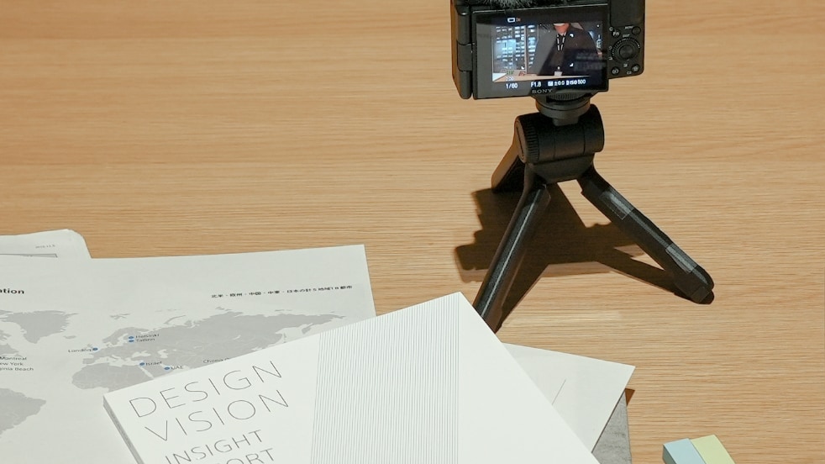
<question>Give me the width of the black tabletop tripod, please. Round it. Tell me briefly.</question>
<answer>6 inches</answer>
